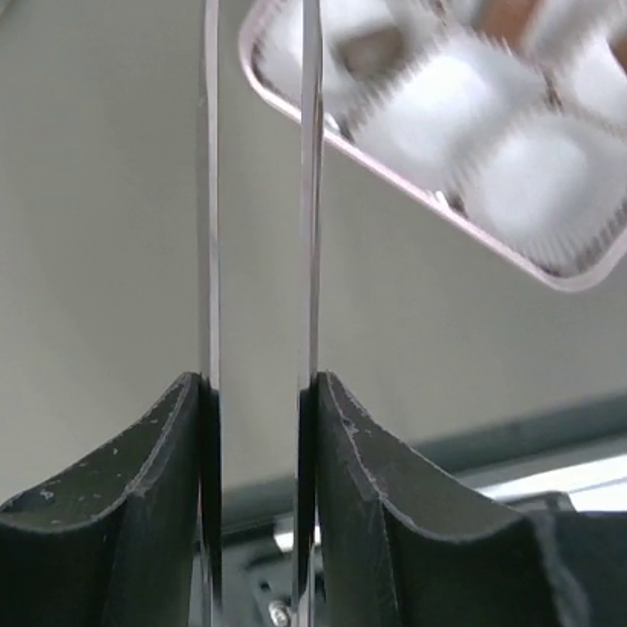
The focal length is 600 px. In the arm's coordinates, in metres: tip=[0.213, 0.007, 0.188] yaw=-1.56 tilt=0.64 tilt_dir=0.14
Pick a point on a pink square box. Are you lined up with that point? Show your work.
Pink square box: at (581, 256)
Going straight down, the gripper lands at: (295, 260)
Gap right in the image ≈ 0.131 m
Gap up in the image ≈ 0.013 m
Image right, in the arm's axes = (cos(yaw), sin(yaw)) = (cos(-1.56), sin(-1.56)) = (0.011, -1.000)
Image up, in the arm's axes = (-sin(yaw), cos(yaw)) = (1.000, 0.011)
Move = gap right × image right + gap up × image up = 0.131 × (0.011, -1.000) + 0.013 × (1.000, 0.011) = (0.014, -0.131) m
Target = tip + move = (0.213, 0.007) + (0.014, -0.131) = (0.227, -0.124) m
Distance to move = √(0.014² + (-0.131)²) = 0.132 m
Lined up (within 0.02 m)? 0.132 ≥ 0.02, so no
